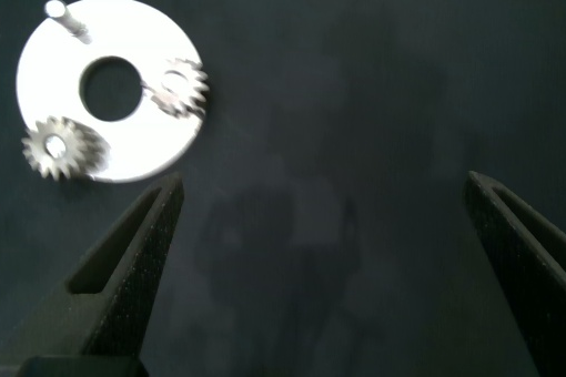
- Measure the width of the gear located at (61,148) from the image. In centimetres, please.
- It measures about 4.5 centimetres.
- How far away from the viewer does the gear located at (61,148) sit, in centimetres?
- 24.3 centimetres, roughly.
